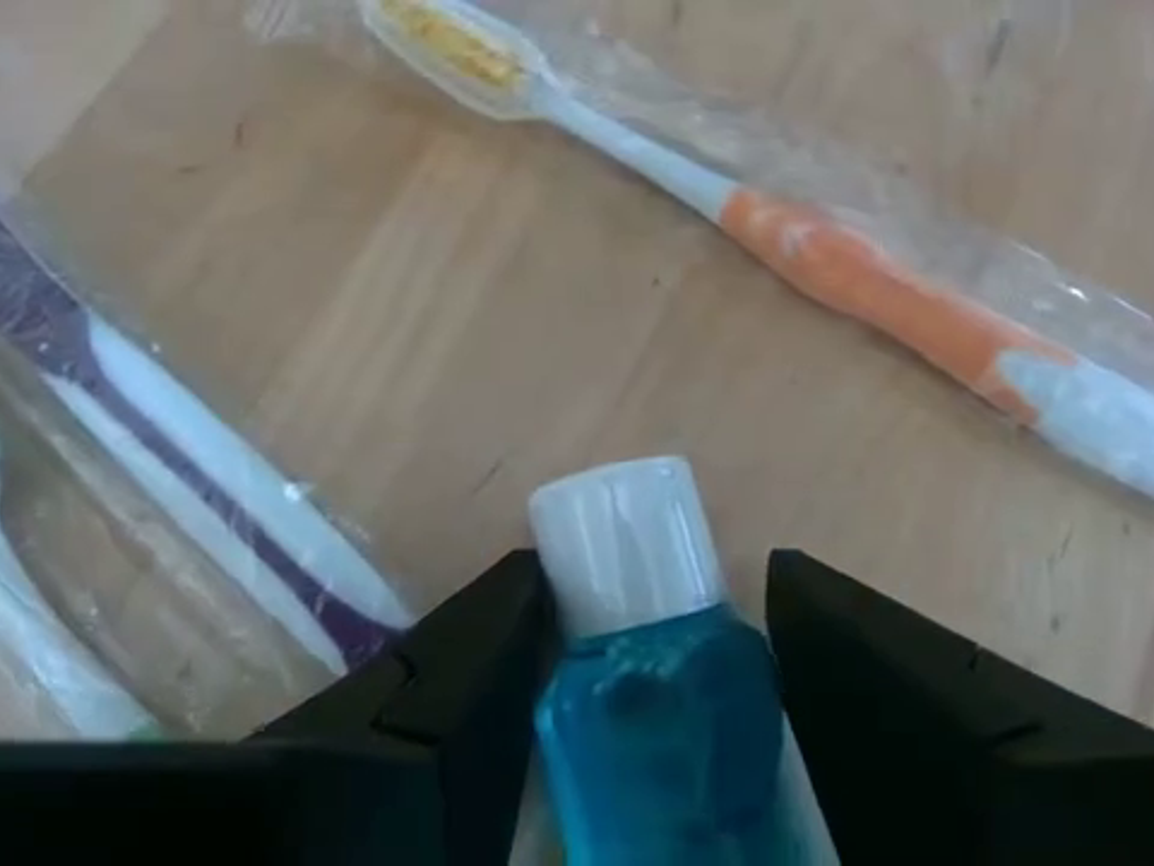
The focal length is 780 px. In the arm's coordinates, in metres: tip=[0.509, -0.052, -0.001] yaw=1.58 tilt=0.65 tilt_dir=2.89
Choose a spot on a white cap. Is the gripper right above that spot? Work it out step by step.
White cap: at (616, 518)
Spot straight below the gripper: (650, 576)
Gap right in the picture ≈ -0.009 m
Gap up in the picture ≈ 0.005 m
Picture right, in the arm's axes = (cos(yaw), sin(yaw)) = (cos(1.58), sin(1.58)) = (-0.009, 1.000)
Picture up, in the arm's axes = (-sin(yaw), cos(yaw)) = (-1.000, -0.009)
Move = gap right · picture right + gap up · picture up = -0.009 · (-0.009, 1.000) + 0.005 · (-1.000, -0.009) = (-0.005, -0.009) m
Goal = tip + move = (0.509, -0.052) + (-0.005, -0.009) = (0.504, -0.061) m
Length of the move = √((-0.005)² + (-0.009)²) = 0.010 m
Lined up (within 0.02 m)? 0.010 < 0.02, so yes
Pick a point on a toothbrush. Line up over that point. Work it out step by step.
Toothbrush: at (205, 477)
Spot straight below the gripper: (650, 576)
Gap right in the picture ≈ -0.059 m
Gap up in the picture ≈ 0.011 m
Picture right, in the arm's axes = (cos(yaw), sin(yaw)) = (cos(1.58), sin(1.58)) = (-0.009, 1.000)
Picture up, in the arm's axes = (-sin(yaw), cos(yaw)) = (-1.000, -0.009)
Move = gap right · picture right + gap up · picture up = -0.059 · (-0.009, 1.000) + 0.011 · (-1.000, -0.009) = (-0.010, -0.059) m
Goal = tip + move = (0.509, -0.052) + (-0.010, -0.059) = (0.499, -0.111) m
Length of the move = √((-0.010)² + (-0.059)²) = 0.060 m
Lined up to begin with (within 0.02 m)? 0.060 ≥ 0.02, so no
